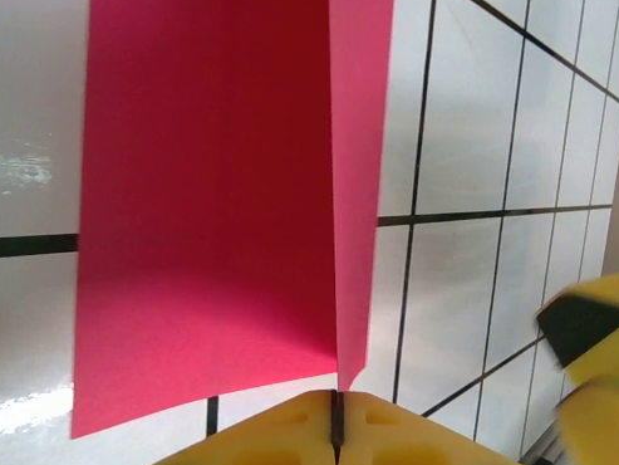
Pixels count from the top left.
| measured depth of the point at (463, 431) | 11.4 inches. |
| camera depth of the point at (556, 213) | 14.2 inches. |
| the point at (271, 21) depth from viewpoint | 5.2 inches. |
